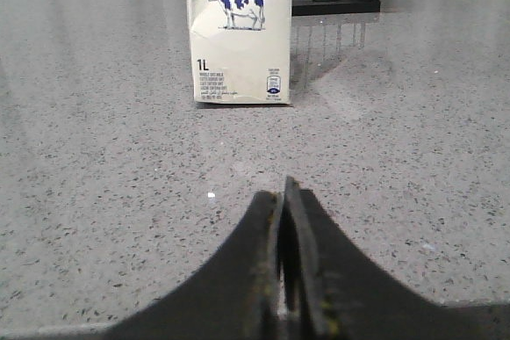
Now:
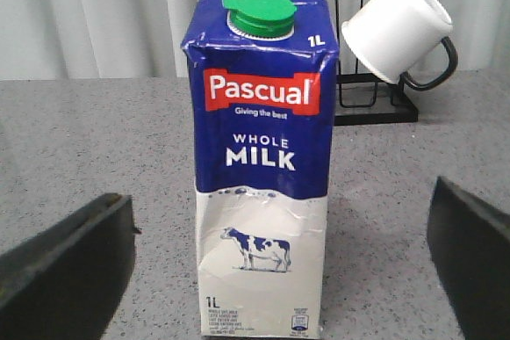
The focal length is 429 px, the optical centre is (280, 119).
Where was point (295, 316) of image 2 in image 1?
[269, 77]
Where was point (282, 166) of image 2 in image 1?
out of view
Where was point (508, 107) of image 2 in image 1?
[459, 3]
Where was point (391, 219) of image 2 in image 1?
[352, 56]
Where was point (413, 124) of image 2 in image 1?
[376, 13]
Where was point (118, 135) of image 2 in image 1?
[111, 22]
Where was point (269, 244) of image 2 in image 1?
[246, 2]
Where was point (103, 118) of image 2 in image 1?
[95, 14]
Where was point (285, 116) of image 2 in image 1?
out of view
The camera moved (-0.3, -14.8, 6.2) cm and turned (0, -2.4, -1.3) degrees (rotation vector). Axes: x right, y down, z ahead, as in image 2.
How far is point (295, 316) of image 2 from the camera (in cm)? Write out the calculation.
In image 1: (269, 77)
Lens distortion: small
Corrected for the turn = (269, 77) rotated by (0, 2.4, 1.3) degrees = (288, 77)
Disparity in y = 77 − 316 = -239 px
Pixels from centre = 77 − 119 = -42 px
Depth = (focal length × move down − pixels from centre × move ahead) / disparity = (429 × (-14.8) − (-42) × 6.2) / (-239) = (-6349.2 − (-260.4)) / (-239) = -6088.8 / (-239) = 25.5 cm
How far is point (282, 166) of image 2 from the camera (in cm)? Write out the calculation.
In image 1: out of view, so can't triangulate
Estimated depth ≈ 21.7 cm
